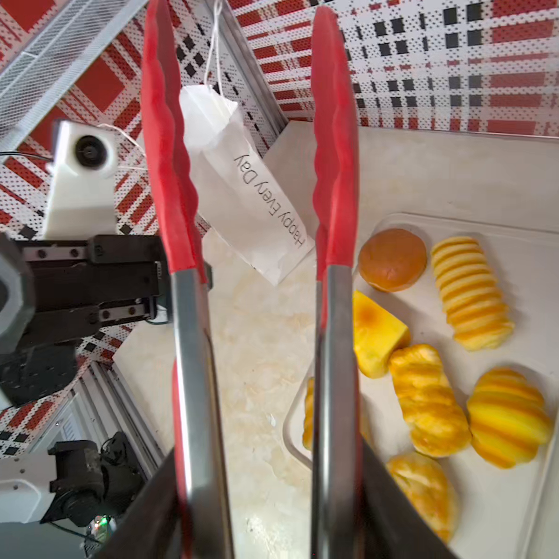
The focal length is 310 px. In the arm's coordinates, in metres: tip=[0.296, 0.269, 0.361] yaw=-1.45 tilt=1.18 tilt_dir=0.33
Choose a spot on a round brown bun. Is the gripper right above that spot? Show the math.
Round brown bun: pixel (394, 251)
Where the gripper would land: (267, 453)
Offset right in the image ≈ 0.060 m
Offset up in the image ≈ 0.286 m
Image right, in the arm's axes = (cos(yaw), sin(yaw)) = (cos(-1.45), sin(-1.45)) = (0.121, -0.993)
Image up, in the arm's axes = (-sin(yaw), cos(yaw)) = (0.993, 0.121)
Move = offset right · image right + offset up · image up = 0.060 · (0.121, -0.993) + 0.286 · (0.993, 0.121) = (0.291, -0.025) m
New position = tip + move = (0.296, 0.269) + (0.291, -0.025) = (0.587, 0.244) m
Length of the move = √(0.291² + (-0.025)²) = 0.292 m
Lined up (within 0.02 m)? 0.292 ≥ 0.02, so no
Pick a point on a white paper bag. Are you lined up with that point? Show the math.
White paper bag: pixel (245, 206)
Where the gripper would land: (267, 453)
Offset right in the image ≈ -0.120 m
Offset up in the image ≈ 0.342 m
Image right, in the arm's axes = (cos(yaw), sin(yaw)) = (cos(-1.45), sin(-1.45)) = (0.121, -0.993)
Image up, in the arm's axes = (-sin(yaw), cos(yaw)) = (0.993, 0.121)
Move = offset right · image right + offset up · image up = -0.120 · (0.121, -0.993) + 0.342 · (0.993, 0.121) = (0.325, 0.161) m
New position = tip + move = (0.296, 0.269) + (0.325, 0.161) = (0.621, 0.430) m
Length of the move = √(0.325² + 0.161²) = 0.363 m
Lined up (within 0.02 m)? 0.363 ≥ 0.02, so no
